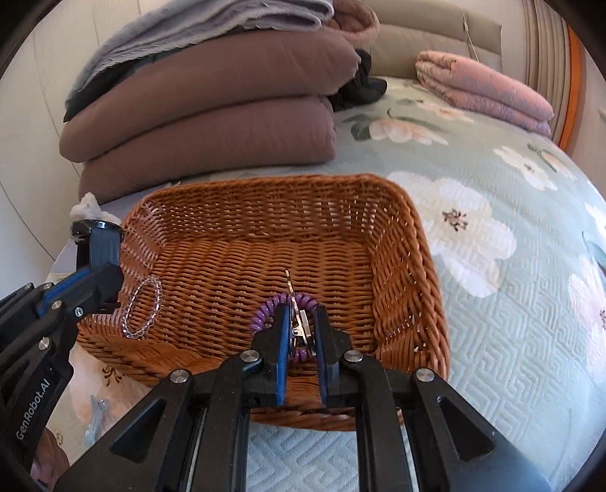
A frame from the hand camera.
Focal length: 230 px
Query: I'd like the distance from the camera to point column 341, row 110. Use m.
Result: 0.539
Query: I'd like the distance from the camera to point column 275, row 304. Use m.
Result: 0.160
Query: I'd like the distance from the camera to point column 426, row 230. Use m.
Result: 0.228
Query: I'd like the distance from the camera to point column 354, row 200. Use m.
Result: 0.202
